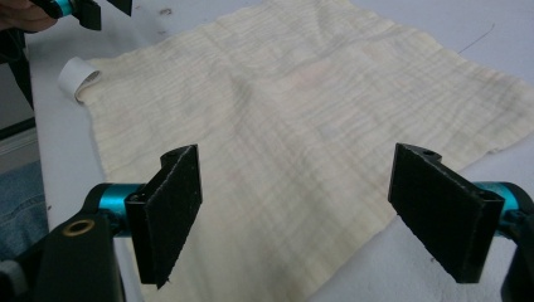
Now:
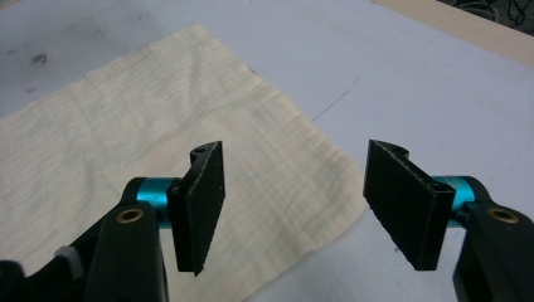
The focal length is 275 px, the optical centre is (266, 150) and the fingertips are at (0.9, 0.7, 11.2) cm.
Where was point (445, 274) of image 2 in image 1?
out of view
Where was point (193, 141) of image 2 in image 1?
[337, 65]
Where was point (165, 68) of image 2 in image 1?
[292, 15]
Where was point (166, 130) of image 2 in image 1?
[306, 58]
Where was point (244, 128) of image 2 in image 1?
[388, 57]
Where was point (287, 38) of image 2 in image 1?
out of view
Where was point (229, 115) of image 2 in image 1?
[372, 45]
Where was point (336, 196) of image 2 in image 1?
[513, 105]
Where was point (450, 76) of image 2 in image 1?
out of view
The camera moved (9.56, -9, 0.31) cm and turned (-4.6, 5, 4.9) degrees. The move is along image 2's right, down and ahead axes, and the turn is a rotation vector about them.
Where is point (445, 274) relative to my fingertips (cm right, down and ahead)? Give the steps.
In image 1: out of view, so can't triangulate
Estimated depth ≈ 16.0 cm
Right of the camera = (x − centre x) × depth ÷ focal length = (445 − 266) × 16.0 ÷ 275 = 10.4 cm
Down from the camera = (y − centre y) × depth ÷ focal length = (274 − 150) × 16.0 ÷ 275 = 7.2 cm
Offset = (right, down, depth) − fingertips = (10.4, 7.2, 16.0) − (0.9, 0.7, 11.2) = (9.5, 6.5, 4.8) cm
Between the fingers? no
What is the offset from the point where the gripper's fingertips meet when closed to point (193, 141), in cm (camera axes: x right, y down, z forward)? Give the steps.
In image 1: (337, 65)
Lens distortion: small
With the camera's turn undone = (337, 65) rotated by (4.6, -5, -4.9) degrees = (305, 37)
Disparity in x = 305 − 193 = 112 px
Pixels from centre = 305 − 266 = 39 px
Depth = (focal length × move right − pixels from centre × move ahead) ÷ disparity = (275 × 9.56 − 39 × 0.31) ÷ 112 = (2629 − 12.09) ÷ 112 = 2616.91 ÷ 112 = 23.4 cm
Right of the camera = (x − centre x) × depth ÷ focal length = (193 − 266) × 23.4 ÷ 275 = -6.2 cm
Down from the camera = (y − centre y) × depth ÷ focal length = (141 − 150) × 23.4 ÷ 275 = -0.8 cm
Offset = (right, down, depth) − fingertips = (-6.2, -0.8, 23.4) − (0.9, 0.7, 11.2) = (-7.1, -1.5, 12.2) cm
Between the fingers? no
